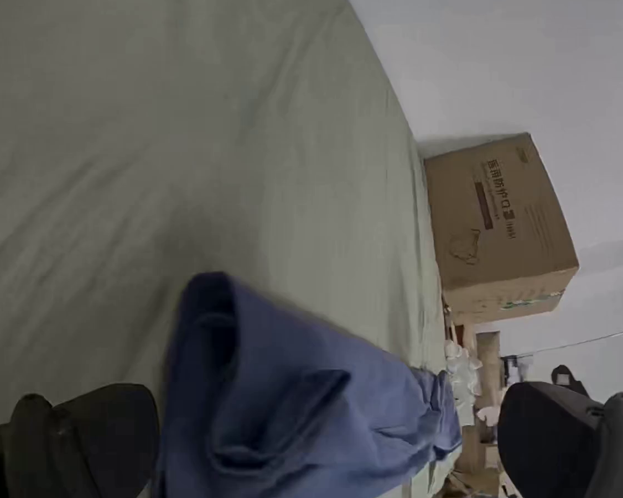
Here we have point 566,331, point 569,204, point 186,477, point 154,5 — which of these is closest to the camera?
point 186,477

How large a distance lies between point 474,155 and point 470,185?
15.7 cm

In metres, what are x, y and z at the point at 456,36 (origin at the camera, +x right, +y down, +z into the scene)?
(0.437, -0.655, 0.754)

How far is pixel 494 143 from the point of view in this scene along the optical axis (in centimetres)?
111.4

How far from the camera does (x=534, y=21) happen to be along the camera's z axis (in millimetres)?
631

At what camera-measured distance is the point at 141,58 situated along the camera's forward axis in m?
0.133

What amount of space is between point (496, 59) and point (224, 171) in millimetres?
1066

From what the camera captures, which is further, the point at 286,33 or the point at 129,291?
the point at 286,33

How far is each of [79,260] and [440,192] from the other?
1.232 meters

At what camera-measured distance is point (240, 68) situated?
0.210 metres

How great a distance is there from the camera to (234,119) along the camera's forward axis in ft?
0.642

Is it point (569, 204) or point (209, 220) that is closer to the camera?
point (209, 220)

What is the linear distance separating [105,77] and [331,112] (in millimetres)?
287

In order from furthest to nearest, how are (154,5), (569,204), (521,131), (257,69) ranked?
(569,204) → (521,131) → (257,69) → (154,5)

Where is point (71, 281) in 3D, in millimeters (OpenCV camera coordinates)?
(-89, 13, 95)

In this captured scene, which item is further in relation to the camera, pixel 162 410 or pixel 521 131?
pixel 521 131

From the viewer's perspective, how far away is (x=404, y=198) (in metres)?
0.661

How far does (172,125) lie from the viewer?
150mm

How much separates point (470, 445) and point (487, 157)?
1.522 m

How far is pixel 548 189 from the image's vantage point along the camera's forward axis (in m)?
0.919

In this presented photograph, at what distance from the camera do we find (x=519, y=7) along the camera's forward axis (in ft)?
1.988

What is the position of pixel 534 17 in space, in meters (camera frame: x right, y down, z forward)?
(0.670, -0.709, 0.617)
